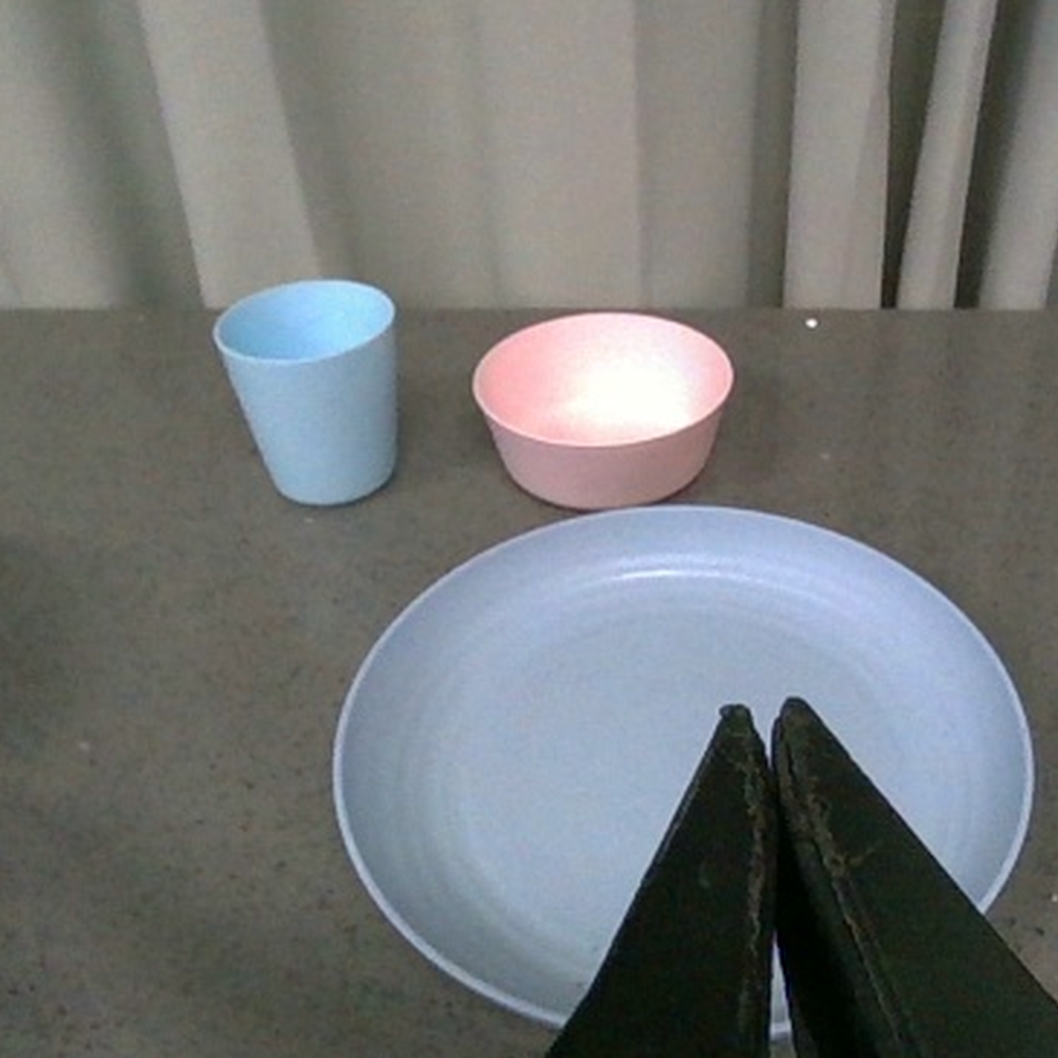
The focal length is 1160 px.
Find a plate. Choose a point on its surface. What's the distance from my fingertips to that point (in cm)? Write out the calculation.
Where the fingertips would meet: pixel (761, 733), depth ≈ 10.0 cm
Plate: pixel (526, 729), depth ≈ 40.2 cm
Ahead = object depth - fingertip depth = 40.2 - 10.0 = 30.2 cm
Right of the fingertips ≈ -5.8 cm
Down from the fingertips ≈ 6.6 cm
Straight-line distance = √(ahead² + right² + down²) = √(30.2² + (-5.8)² + 6.6²) = 31.5 cm
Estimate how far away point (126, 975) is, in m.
0.33
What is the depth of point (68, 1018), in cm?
32.3
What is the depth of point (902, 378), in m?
0.64
